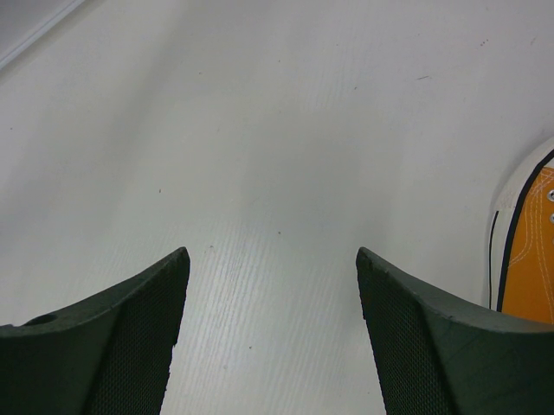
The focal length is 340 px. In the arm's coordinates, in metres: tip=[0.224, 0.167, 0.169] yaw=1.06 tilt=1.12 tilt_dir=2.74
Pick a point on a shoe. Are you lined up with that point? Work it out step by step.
Shoe: at (522, 229)
Where the gripper would land if lowered vertically: (311, 273)
Offset right in the picture ~ 0.159 m
Offset up in the picture ~ 0.027 m
Picture right, in the arm's axes = (cos(yaw), sin(yaw)) = (cos(1.06), sin(1.06)) = (0.489, 0.872)
Picture up, in the arm's axes = (-sin(yaw), cos(yaw)) = (-0.872, 0.489)
Move = offset right * picture right + offset up * picture up = 0.159 * (0.489, 0.872) + 0.027 * (-0.872, 0.489) = (0.054, 0.152) m
New position = tip + move = (0.224, 0.167) + (0.054, 0.152) = (0.278, 0.319) m
Length of the move = sqrt(0.054**2 + 0.152**2) = 0.161 m
Lined up (within 0.02 m)? 0.161 >= 0.02, so no
